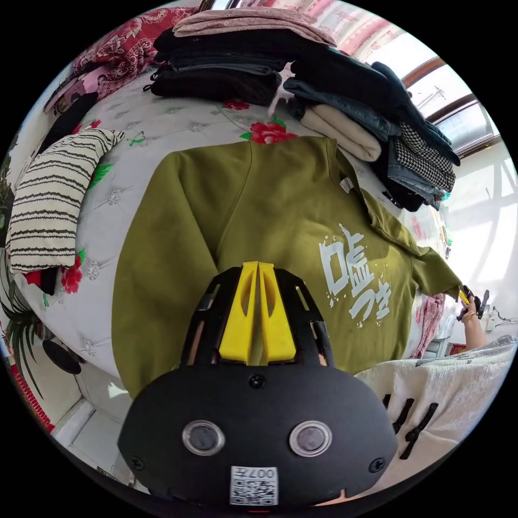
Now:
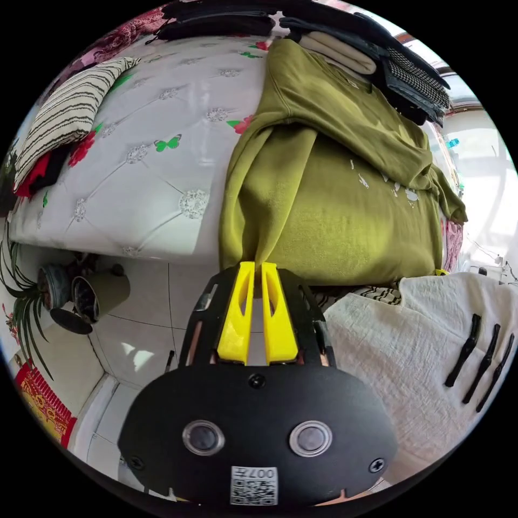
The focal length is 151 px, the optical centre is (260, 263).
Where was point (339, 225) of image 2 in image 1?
hidden
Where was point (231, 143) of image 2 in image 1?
hidden
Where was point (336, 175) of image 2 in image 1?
hidden
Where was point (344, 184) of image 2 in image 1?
hidden
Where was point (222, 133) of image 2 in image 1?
hidden
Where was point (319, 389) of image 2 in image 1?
on the gripper
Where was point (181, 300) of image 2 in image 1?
hidden
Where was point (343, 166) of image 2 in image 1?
hidden
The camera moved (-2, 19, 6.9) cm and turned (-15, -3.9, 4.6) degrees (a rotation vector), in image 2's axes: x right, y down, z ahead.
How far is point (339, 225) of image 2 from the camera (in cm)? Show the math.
Match in image 1: hidden, so can't triangulate
Depth ~ 16.3 cm
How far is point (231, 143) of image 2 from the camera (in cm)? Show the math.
Match in image 1: hidden, so can't triangulate
Depth ~ 14.1 cm
